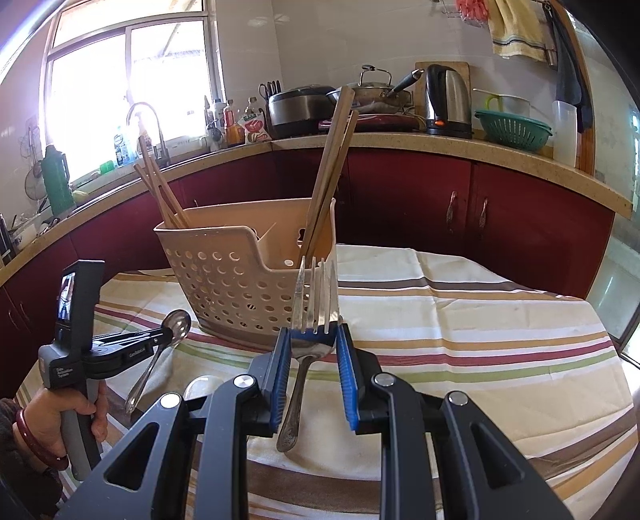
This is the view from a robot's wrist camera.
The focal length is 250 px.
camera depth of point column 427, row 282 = 33.7 centimeters.
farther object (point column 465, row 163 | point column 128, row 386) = Point column 465, row 163.
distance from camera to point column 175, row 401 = 6.3 centimeters.
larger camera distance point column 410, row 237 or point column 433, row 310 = Point column 410, row 237.
